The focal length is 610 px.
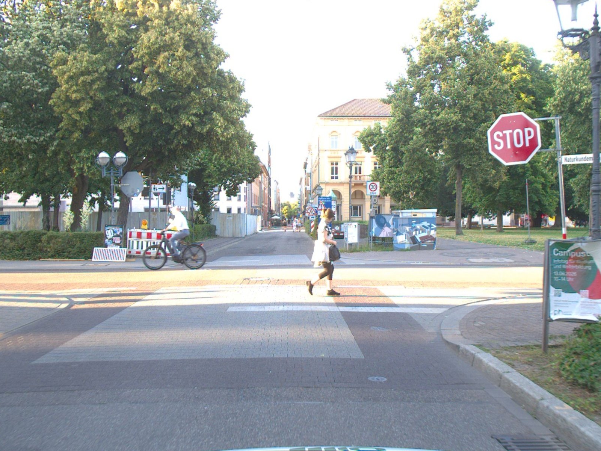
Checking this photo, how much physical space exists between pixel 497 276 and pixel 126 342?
10531 millimetres

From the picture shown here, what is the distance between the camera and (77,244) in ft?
73.4

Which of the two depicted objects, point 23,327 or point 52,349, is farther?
point 23,327

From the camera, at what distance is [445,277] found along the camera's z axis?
49.6ft

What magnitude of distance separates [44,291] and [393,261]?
11.5m

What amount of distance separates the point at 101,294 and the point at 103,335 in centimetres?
490

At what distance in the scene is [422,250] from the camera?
26018 millimetres

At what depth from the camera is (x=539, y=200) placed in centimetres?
4554

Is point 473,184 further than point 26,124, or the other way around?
point 473,184

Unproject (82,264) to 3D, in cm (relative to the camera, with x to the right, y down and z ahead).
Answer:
(-755, 127, 2106)

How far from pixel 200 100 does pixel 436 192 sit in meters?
47.2

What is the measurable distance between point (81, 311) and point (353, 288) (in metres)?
5.57

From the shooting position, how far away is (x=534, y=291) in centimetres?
1284

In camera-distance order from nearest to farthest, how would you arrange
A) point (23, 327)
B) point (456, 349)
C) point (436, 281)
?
point (456, 349) < point (23, 327) < point (436, 281)

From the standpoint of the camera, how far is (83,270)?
759 inches

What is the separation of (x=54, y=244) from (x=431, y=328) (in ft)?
56.5

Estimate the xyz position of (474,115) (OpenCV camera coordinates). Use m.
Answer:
(11.50, -6.89, 39.93)

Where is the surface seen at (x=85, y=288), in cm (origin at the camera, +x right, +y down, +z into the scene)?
(-496, 139, 1404)

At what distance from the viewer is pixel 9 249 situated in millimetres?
22182

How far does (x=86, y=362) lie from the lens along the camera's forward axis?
22.2 ft

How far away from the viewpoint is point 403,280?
1460 cm

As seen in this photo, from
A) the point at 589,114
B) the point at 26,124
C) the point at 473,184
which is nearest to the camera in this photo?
the point at 26,124
